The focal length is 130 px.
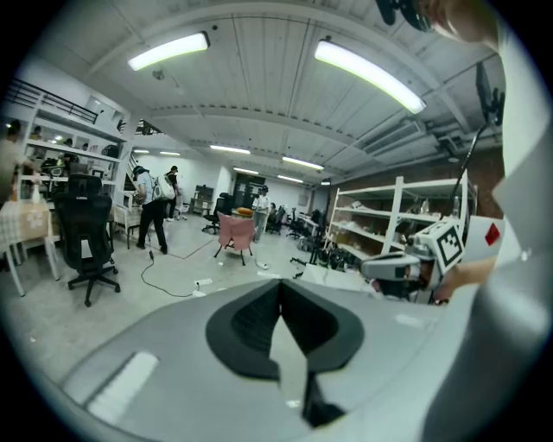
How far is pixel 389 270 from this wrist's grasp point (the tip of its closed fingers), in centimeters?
18.1

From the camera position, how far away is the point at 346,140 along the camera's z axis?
223.3cm

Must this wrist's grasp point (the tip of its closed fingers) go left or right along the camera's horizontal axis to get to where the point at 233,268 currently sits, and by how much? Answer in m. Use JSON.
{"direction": "left", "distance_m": 0.733}

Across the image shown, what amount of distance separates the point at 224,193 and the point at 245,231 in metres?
2.25

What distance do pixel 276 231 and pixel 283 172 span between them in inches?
98.07

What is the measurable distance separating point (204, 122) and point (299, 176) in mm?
3813

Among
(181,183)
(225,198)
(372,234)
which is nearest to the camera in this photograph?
(372,234)

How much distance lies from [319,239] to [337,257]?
0.83 metres

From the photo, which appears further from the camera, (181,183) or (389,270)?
(181,183)

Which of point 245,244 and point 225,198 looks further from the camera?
point 225,198

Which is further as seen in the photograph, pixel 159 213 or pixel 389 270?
pixel 159 213

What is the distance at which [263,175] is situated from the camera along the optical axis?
5305mm

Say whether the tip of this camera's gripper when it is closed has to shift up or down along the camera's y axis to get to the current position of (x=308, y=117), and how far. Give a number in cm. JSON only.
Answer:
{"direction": "up", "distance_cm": 188.9}

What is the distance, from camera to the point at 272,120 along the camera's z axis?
2.10m

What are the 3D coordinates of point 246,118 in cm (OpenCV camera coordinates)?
(-59.0, -186.2, 208.6)

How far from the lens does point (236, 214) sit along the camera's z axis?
372.7 centimetres

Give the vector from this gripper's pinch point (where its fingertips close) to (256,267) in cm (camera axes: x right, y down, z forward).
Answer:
(-39.6, 84.0, 211.1)

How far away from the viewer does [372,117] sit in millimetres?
1518

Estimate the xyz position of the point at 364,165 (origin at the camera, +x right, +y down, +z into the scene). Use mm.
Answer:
(2512, -1517, 3263)

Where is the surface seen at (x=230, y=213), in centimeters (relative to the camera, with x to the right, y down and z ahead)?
(-153.9, -11.4, 406.8)

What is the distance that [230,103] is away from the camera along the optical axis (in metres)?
1.90

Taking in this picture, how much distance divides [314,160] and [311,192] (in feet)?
5.80

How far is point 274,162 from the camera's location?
4.85m

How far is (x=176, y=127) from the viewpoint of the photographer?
2816 mm

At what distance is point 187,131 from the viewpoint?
10.206 feet

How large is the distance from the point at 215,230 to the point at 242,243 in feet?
6.08

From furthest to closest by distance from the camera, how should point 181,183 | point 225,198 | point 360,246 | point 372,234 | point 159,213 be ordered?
1. point 181,183
2. point 225,198
3. point 360,246
4. point 372,234
5. point 159,213
